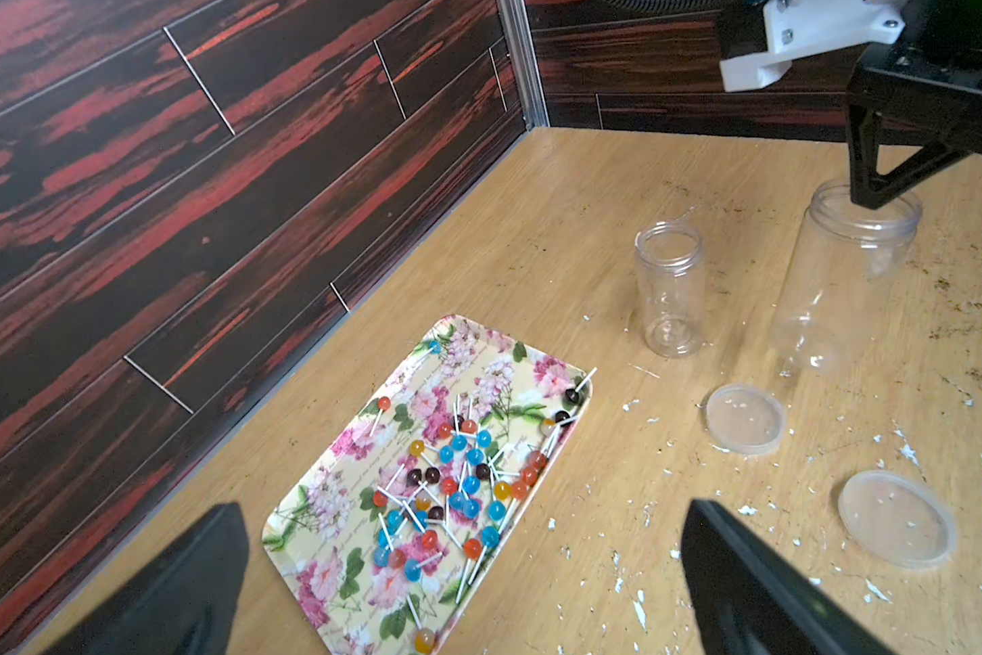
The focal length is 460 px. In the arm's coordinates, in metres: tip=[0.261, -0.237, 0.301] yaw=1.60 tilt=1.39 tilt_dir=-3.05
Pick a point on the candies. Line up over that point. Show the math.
Candies: pixel (450, 484)
Going straight down, the gripper lands: below the image
Offset right in the image ≈ -0.103 m
Offset up in the image ≈ 0.170 m
Image right, in the arm's axes = (cos(yaw), sin(yaw)) = (cos(1.60), sin(1.60)) = (-0.029, 1.000)
Image up, in the arm's axes = (-sin(yaw), cos(yaw)) = (-1.000, -0.029)
Move = offset right × image right + offset up × image up = -0.103 × (-0.029, 1.000) + 0.170 × (-1.000, -0.029) = (-0.167, -0.108) m
New position = tip + move = (0.261, -0.237) + (-0.167, -0.108) = (0.094, -0.345) m
Distance to move = √((-0.167)² + (-0.108)²) = 0.199 m
Lined up before the move (within 0.02 m)? 0.199 ≥ 0.02, so no
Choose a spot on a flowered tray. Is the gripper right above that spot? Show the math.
Flowered tray: pixel (323, 589)
Going straight down, the gripper lands: below the image
Offset right in the image ≈ -0.219 m
Offset up in the image ≈ 0.105 m
Image right, in the arm's axes = (cos(yaw), sin(yaw)) = (cos(1.60), sin(1.60)) = (-0.029, 1.000)
Image up, in the arm's axes = (-sin(yaw), cos(yaw)) = (-1.000, -0.029)
Move = offset right × image right + offset up × image up = -0.219 × (-0.029, 1.000) + 0.105 × (-1.000, -0.029) = (-0.099, -0.222) m
New position = tip + move = (0.261, -0.237) + (-0.099, -0.222) = (0.162, -0.459) m
Distance to move = √((-0.099)² + (-0.222)²) = 0.243 m
Lined up (within 0.02 m)? 0.243 ≥ 0.02, so no
